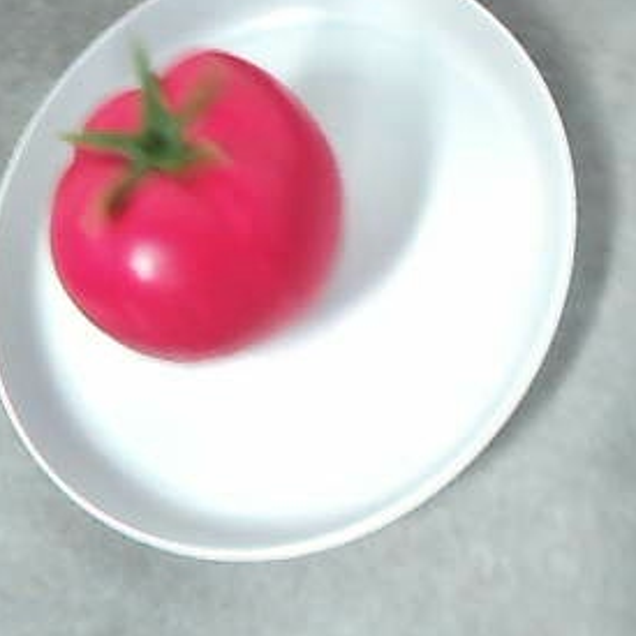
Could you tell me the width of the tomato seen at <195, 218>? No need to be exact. Close to 7 centimeters.
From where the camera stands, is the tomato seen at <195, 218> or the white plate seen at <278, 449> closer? That would be the tomato.
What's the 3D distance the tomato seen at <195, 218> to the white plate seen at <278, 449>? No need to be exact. Around 8 centimeters, point to point.
